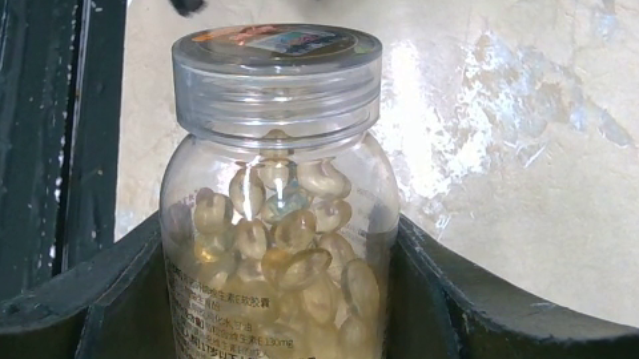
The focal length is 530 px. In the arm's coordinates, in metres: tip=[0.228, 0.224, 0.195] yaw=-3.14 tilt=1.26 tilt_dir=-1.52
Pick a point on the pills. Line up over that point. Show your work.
Pills: at (284, 224)
Spot straight below the gripper: (282, 214)
Error right in the image ≈ 0.009 m
Error up in the image ≈ -0.017 m
Image right, in the arm's axes = (cos(yaw), sin(yaw)) = (cos(-3.14), sin(-3.14)) = (-1.000, -0.002)
Image up, in the arm's axes = (-sin(yaw), cos(yaw)) = (0.002, -1.000)
Move = error right × image right + error up × image up = 0.009 × (-1.000, -0.002) + (-0.017) × (0.002, -1.000) = (-0.009, 0.017) m
New position = tip + move = (0.228, 0.224) + (-0.009, 0.017) = (0.219, 0.241) m
Length of the move = √((-0.009)² + 0.017²) = 0.019 m
Already lined up (within 0.02 m)? 0.019 < 0.02, so yes
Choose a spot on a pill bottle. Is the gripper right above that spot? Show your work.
Pill bottle: at (277, 250)
Spot straight below the gripper: (282, 214)
Error right in the image ≈ 0.007 m
Error up in the image ≈ -0.021 m
Image right, in the arm's axes = (cos(yaw), sin(yaw)) = (cos(-3.14), sin(-3.14)) = (-1.000, -0.002)
Image up, in the arm's axes = (-sin(yaw), cos(yaw)) = (0.002, -1.000)
Move = error right × image right + error up × image up = 0.007 × (-1.000, -0.002) + (-0.021) × (0.002, -1.000) = (-0.007, 0.021) m
New position = tip + move = (0.228, 0.224) + (-0.007, 0.021) = (0.221, 0.245) m
Length of the move = √((-0.007)² + 0.021²) = 0.022 m
Lined up (within 0.02 m)? 0.022 ≥ 0.02, so no
